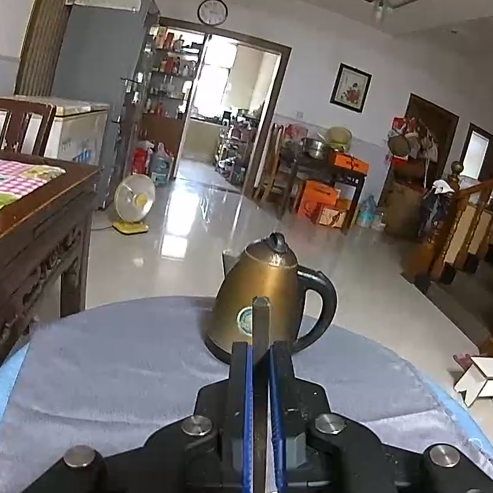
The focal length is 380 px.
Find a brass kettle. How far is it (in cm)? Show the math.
Pixel: (269, 270)
Edge pixels: (214, 303), (333, 284)
Apparent size = sqrt((333 - 214)^2 + (303 - 284)^2) = 121 px
Real size ≈ 20.9 cm
Distance = focal length * real size / apparent size = 380 * 20.9 / 121 = 65.6 cm
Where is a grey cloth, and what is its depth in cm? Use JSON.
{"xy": [117, 372], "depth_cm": 53.5}
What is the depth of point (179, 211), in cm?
342.7
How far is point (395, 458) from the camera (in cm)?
6.9
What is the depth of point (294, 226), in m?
3.983
